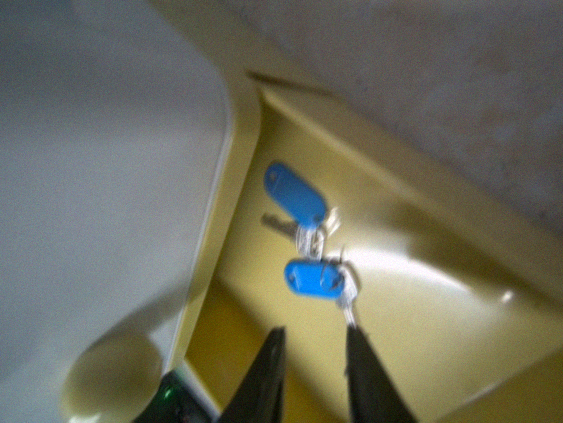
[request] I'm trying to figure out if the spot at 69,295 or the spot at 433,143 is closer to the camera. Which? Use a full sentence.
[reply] In the depth comparison of the spot at 69,295 and the spot at 433,143, the closer one is the spot at 69,295.
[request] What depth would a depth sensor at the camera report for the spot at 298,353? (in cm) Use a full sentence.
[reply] The camera depth at the spot at 298,353 is 19.2cm.
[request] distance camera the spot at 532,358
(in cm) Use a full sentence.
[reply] The camera is separated from the spot at 532,358 by 8.9cm.
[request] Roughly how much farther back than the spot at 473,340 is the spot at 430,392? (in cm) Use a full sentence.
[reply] Depth-wise, the spot at 430,392 exceeds the spot at 473,340 by 2.1cm.
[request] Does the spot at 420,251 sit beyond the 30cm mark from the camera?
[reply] No
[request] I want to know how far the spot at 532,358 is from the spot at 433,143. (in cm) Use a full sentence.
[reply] distance from the spot at 532,358 to the spot at 433,143 is roughly 9.5cm
